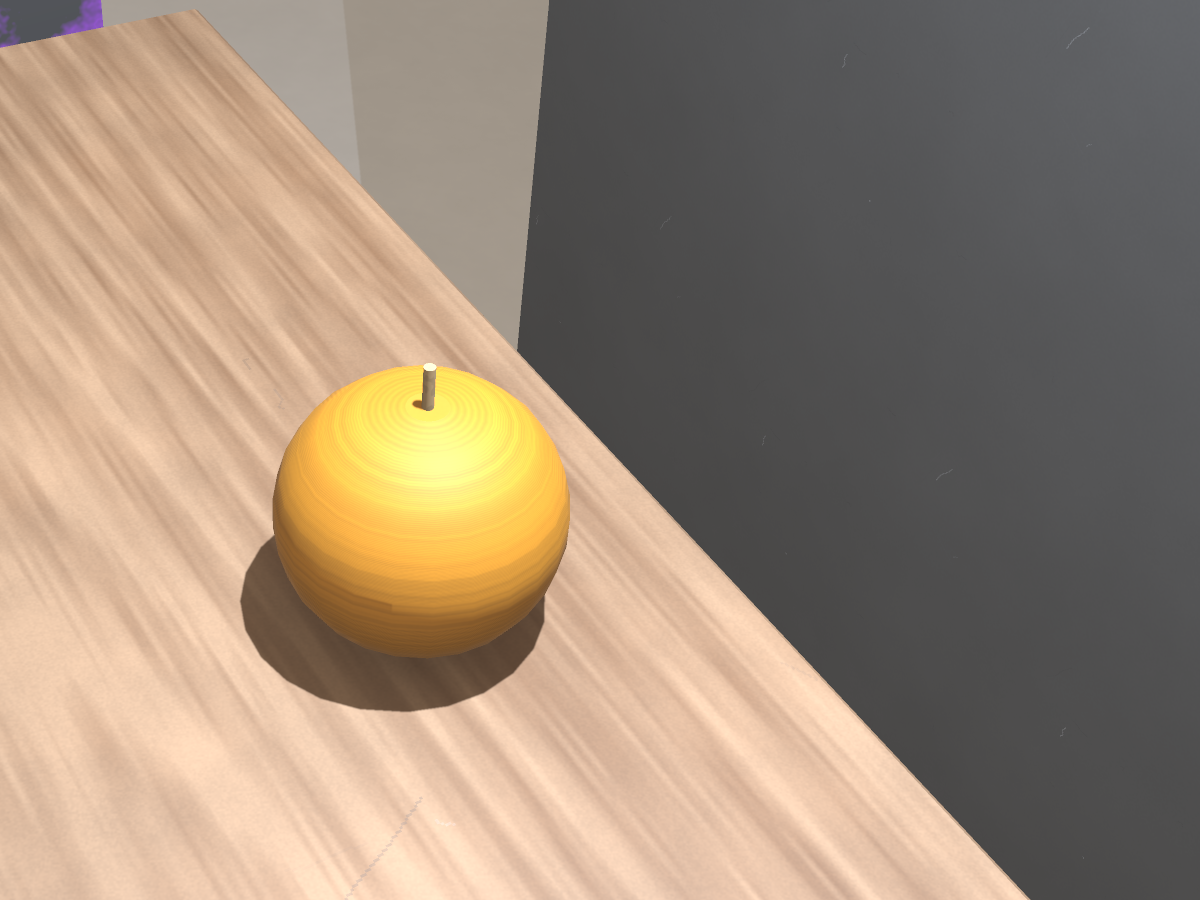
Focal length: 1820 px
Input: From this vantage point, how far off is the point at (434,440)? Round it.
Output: About 14 inches
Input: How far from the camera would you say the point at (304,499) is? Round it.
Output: About 14 inches
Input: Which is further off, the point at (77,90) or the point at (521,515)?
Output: The point at (77,90)
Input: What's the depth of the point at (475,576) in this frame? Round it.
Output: About 14 inches
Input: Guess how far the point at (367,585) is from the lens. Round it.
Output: About 14 inches
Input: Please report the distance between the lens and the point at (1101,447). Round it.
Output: About 20 inches
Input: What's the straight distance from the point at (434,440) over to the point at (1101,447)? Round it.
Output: About 9 inches
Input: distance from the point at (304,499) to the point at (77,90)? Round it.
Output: About 9 inches
